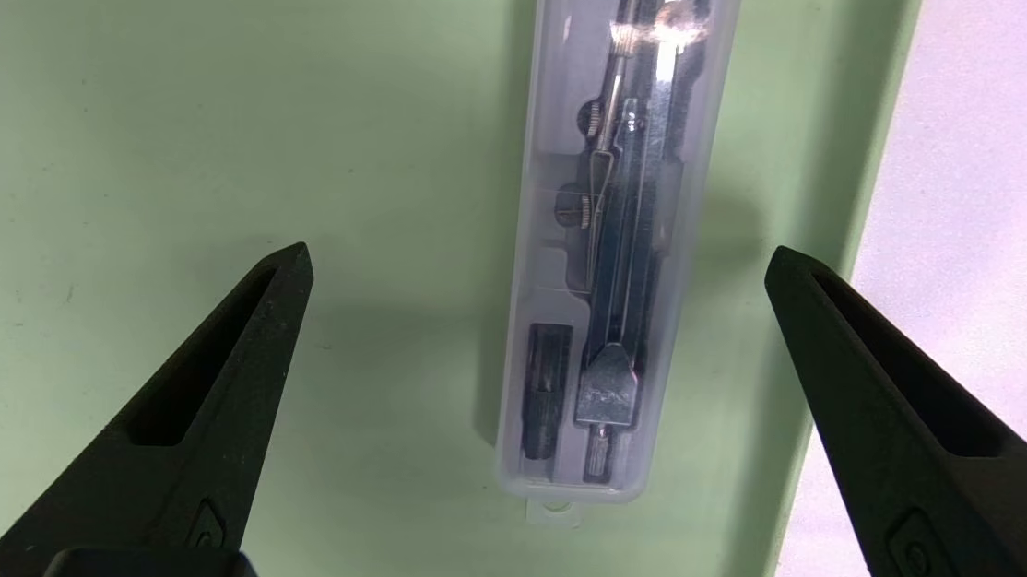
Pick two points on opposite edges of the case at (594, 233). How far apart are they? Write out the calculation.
Real size ≈ 3.8 cm
Edges: (518, 227), (692, 243)
Size in pixels = √((692 - 518)² + (243 - 227)²) = 175 px
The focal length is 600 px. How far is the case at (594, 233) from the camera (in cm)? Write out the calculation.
Depth = focal length × real size / size in pixels = 600 × 3.8 / 175 = 13.0 cm
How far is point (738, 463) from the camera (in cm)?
15.3
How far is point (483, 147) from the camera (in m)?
0.128
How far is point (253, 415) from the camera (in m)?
0.091
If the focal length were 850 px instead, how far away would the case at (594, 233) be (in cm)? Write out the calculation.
Depth = focal length × real size / size in pixels = 850 × 3.8 / 175 = 18.5 cm
